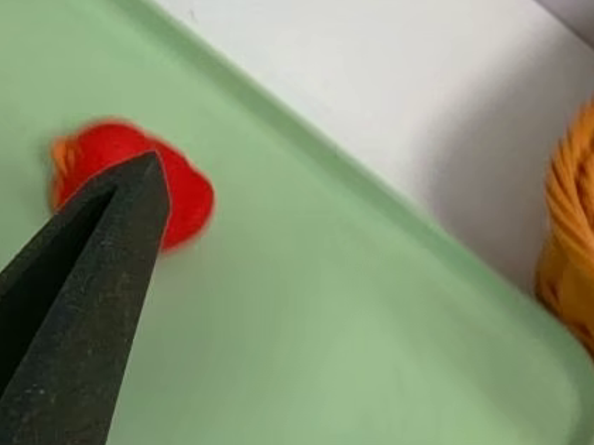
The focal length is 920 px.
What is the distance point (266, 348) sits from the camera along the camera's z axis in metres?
0.320

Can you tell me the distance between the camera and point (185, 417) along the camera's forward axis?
301mm

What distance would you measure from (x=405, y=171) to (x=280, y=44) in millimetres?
74

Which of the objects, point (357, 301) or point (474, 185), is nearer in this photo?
point (357, 301)

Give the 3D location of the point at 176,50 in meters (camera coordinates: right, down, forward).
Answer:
(-0.044, -0.065, 0.358)

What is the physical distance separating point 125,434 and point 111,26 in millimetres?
155

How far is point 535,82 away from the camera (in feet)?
1.407

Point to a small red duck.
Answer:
(181, 192)

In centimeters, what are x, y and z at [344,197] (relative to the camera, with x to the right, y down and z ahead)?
(2.0, -1.0, 35.8)

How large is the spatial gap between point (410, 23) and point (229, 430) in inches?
8.23

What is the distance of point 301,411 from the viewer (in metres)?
0.313

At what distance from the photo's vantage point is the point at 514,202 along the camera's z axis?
39.0 cm

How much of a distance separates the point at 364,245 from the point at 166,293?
0.078 metres

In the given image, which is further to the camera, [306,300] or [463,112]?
[463,112]

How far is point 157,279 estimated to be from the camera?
1.047 ft

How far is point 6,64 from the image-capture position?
13.25 inches

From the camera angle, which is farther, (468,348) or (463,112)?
(463,112)

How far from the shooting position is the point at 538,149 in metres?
0.409
